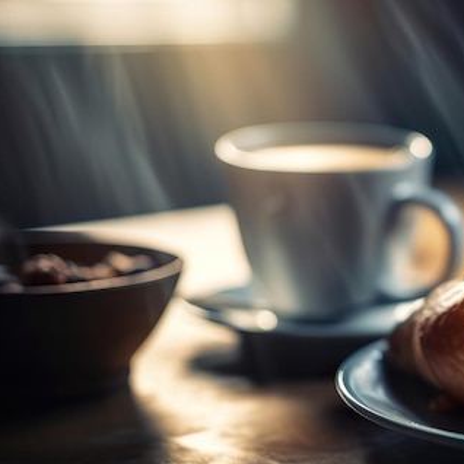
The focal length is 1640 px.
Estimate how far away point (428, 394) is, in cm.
60.5
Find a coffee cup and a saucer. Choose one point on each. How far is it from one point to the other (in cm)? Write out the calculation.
Coffee cup: pixel (334, 213), depth ≈ 72.8 cm
Saucer: pixel (296, 336), depth ≈ 69.0 cm
Gap across the image ≈ 5.5 cm
Depth gap = 72.8 − 69.0 = 3.8 cm
Distance = √(gap across the image² + depth gap²) = √(5.5² + 3.8²) = 6.7 cm
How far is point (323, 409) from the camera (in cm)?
64.1
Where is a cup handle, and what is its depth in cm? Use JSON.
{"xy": [447, 221], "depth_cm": 73.2}
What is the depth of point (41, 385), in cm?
63.2
